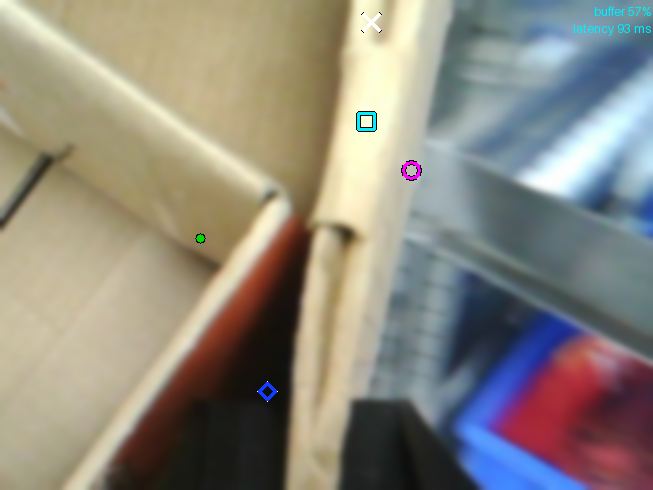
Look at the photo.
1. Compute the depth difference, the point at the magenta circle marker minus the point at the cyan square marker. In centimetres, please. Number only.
5.0
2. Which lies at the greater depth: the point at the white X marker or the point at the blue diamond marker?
point at the blue diamond marker
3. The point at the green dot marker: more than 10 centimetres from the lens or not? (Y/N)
Y
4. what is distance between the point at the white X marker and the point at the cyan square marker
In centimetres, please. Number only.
1.6
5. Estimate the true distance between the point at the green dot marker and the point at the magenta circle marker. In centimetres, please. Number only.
11.5
